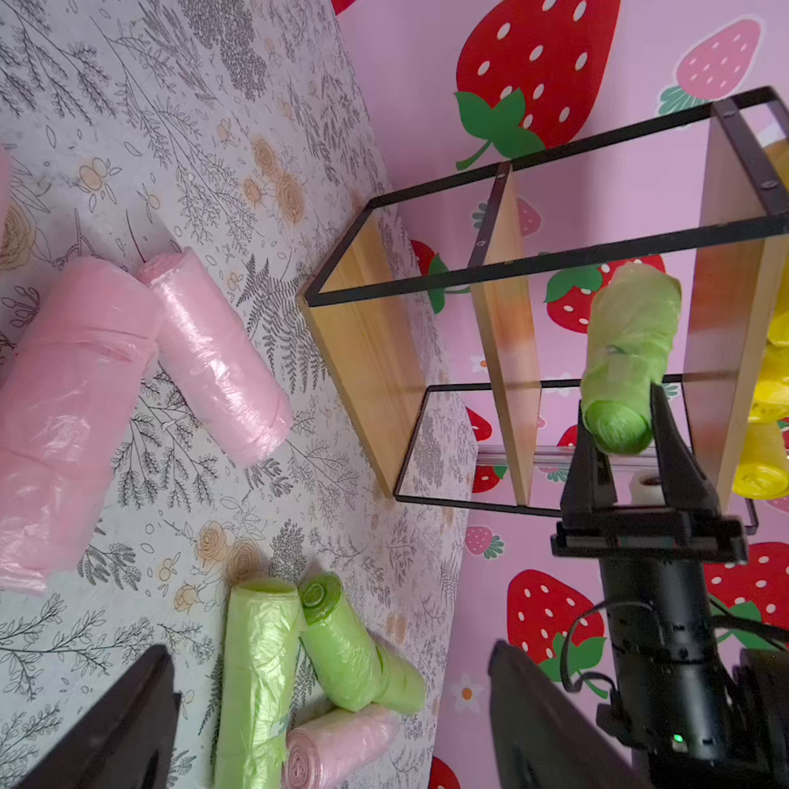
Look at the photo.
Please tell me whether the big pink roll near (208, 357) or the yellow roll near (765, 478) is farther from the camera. yellow roll
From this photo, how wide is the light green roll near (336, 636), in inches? 2.2
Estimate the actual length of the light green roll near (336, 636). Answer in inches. 5.0
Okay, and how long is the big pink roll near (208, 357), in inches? 5.4
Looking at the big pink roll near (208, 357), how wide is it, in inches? 2.1
